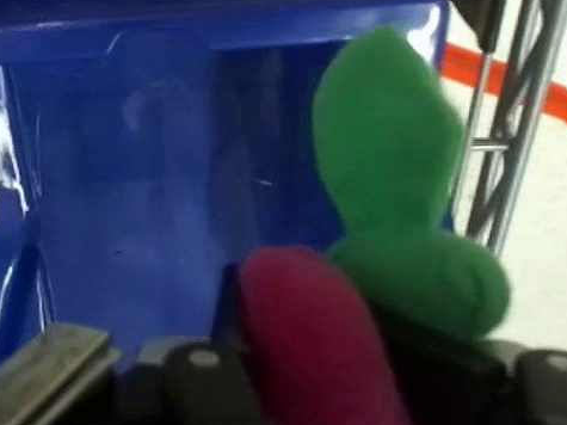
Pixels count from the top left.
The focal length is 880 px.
Please give distance of the point at (260, 294) from the purple toy at (314, 332). Report lengths in mm. Approx. 15 mm.
Can you tell me whether the point at (525, 370) or the point at (528, 57) is closer to the camera? The point at (525, 370).
What depth would a depth sensor at the camera report for the purple toy at (314, 332)? Report lengths in mm. Approx. 136 mm.
The point at (260, 294) — depth? Report lengths in mm. Approx. 148 mm.
Tell me the distance between the camera and the point at (394, 405). Report lengths in mm. Approx. 120 mm.
